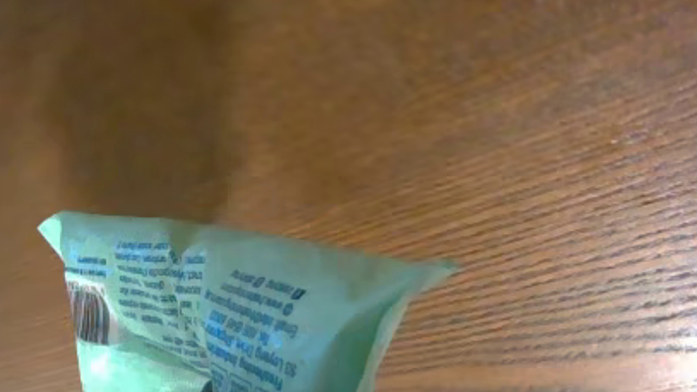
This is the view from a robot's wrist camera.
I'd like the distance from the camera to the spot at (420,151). 6.8 inches
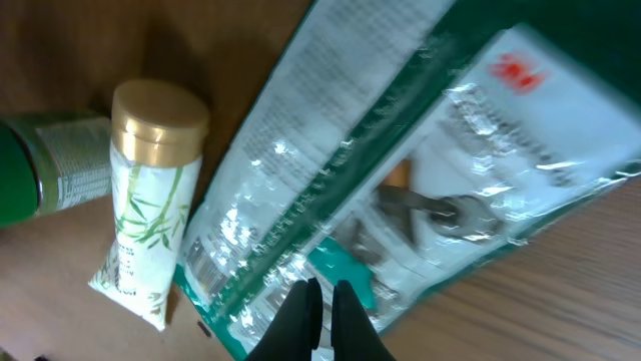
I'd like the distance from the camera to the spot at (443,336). 6.6 inches
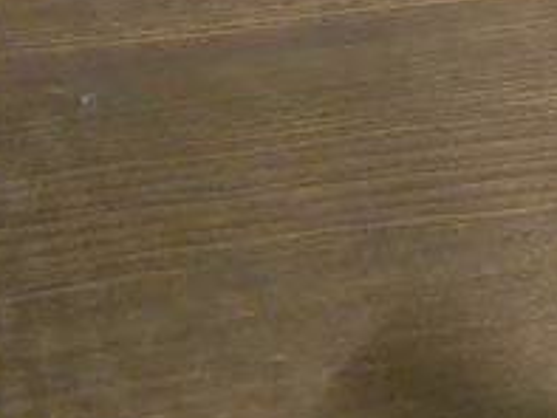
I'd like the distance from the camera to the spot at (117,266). 16.5 inches
